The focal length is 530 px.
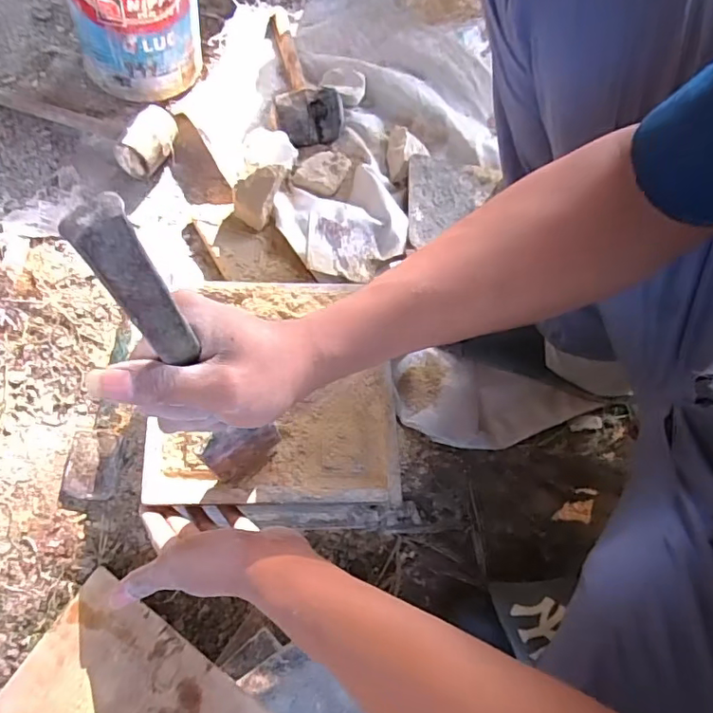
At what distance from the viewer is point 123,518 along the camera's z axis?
1.779ft

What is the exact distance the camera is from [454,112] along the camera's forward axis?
0.88m

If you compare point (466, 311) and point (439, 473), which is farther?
point (439, 473)

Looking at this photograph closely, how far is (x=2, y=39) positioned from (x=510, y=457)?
0.97 meters

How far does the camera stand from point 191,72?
823mm

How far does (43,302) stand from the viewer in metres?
0.62

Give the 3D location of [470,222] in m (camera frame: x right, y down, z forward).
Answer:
(0.067, -0.079, 0.346)

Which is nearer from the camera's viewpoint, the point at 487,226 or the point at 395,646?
the point at 395,646

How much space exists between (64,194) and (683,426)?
0.76 m

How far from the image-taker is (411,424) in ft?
2.10

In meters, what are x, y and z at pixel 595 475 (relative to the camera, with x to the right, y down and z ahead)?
(0.274, 0.143, 0.646)

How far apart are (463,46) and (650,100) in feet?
1.95

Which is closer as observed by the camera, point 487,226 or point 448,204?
point 487,226

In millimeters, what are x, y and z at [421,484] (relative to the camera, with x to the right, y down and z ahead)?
(72, 151, 615)

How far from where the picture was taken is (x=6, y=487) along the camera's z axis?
53.6 centimetres

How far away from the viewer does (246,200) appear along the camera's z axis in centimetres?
68.9

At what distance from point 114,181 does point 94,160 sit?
0.148ft

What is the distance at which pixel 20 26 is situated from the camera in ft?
2.73

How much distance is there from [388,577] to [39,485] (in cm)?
39.7

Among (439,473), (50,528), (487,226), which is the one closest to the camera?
(487,226)

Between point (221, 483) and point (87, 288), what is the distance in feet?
1.20

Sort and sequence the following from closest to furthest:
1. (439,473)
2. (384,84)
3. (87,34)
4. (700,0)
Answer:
(700,0), (439,473), (87,34), (384,84)

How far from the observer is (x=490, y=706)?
23.7 centimetres
